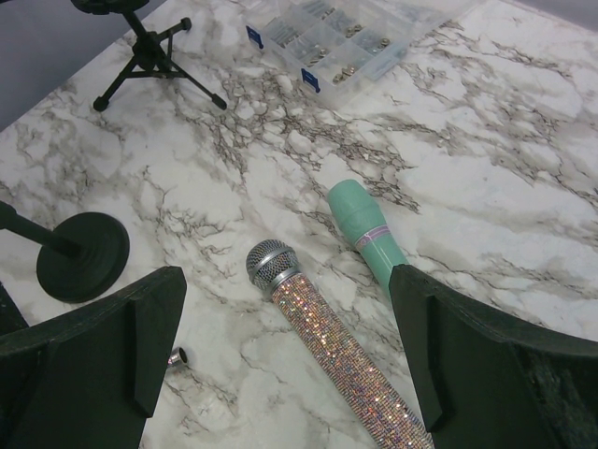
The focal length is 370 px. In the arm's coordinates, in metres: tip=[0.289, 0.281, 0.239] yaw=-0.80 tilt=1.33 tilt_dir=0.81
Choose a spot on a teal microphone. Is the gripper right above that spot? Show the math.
Teal microphone: at (356, 210)
Going straight down, the gripper lands at: (327, 344)
Gap right in the image ≈ 0.034 m
Gap up in the image ≈ 0.121 m
Image right, in the arm's axes = (cos(yaw), sin(yaw)) = (cos(-0.80), sin(-0.80)) = (0.697, -0.717)
Image up, in the arm's axes = (-sin(yaw), cos(yaw)) = (0.717, 0.697)
Move = gap right × image right + gap up × image up = 0.034 × (0.697, -0.717) + 0.121 × (0.717, 0.697) = (0.110, 0.060) m
Goal = tip + move = (0.289, 0.281) + (0.110, 0.060) = (0.399, 0.341) m
Distance to move = √(0.110² + 0.060²) = 0.125 m
Lined up (within 0.02 m)? 0.125 ≥ 0.02, so no
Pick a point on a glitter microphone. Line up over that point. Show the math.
Glitter microphone: at (273, 264)
Going straight down, the gripper lands at: (327, 344)
Gap right in the image ≈ -0.046 m
Gap up in the image ≈ 0.071 m
Image right, in the arm's axes = (cos(yaw), sin(yaw)) = (cos(-0.80), sin(-0.80)) = (0.697, -0.717)
Image up, in the arm's axes = (-sin(yaw), cos(yaw)) = (0.717, 0.697)
Move = gap right × image right + gap up × image up = -0.046 × (0.697, -0.717) + 0.071 × (0.717, 0.697) = (0.019, 0.082) m
Goal = tip + move = (0.289, 0.281) + (0.019, 0.082) = (0.308, 0.363) m
Distance to move = √(0.019² + 0.082²) = 0.084 m
Lined up to begin with (within 0.02 m)? 0.084 ≥ 0.02, so no
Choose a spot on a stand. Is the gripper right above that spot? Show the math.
Stand: at (84, 254)
Going straight down, the gripper lands at: (327, 344)
Gap right in the image ≈ -0.273 m
Gap up in the image ≈ 0.108 m
Image right, in the arm's axes = (cos(yaw), sin(yaw)) = (cos(-0.80), sin(-0.80)) = (0.697, -0.717)
Image up, in the arm's axes = (-sin(yaw), cos(yaw)) = (0.717, 0.697)
Move = gap right × image right + gap up × image up = -0.273 × (0.697, -0.717) + 0.108 × (0.717, 0.697) = (-0.113, 0.271) m
Goal = tip + move = (0.289, 0.281) + (-0.113, 0.271) = (0.176, 0.552) m
Distance to move = √((-0.113)² + 0.271²) = 0.294 m
Lined up (within 0.02 m)? 0.294 ≥ 0.02, so no
